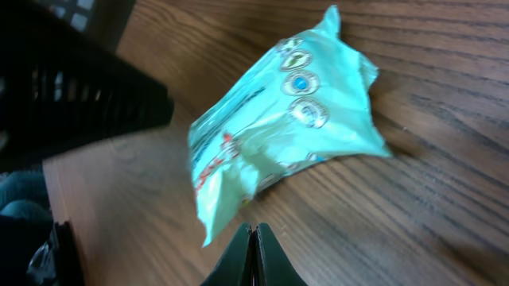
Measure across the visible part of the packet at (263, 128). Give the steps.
Physical span: about 10.0 cm
Edge pixels: (191, 164), (377, 72)
Span in the image = sqrt((377 - 191)^2 + (164 - 72)^2) = 208 px
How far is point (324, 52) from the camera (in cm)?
10.9
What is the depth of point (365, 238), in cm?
12.2
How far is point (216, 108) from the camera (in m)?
0.142
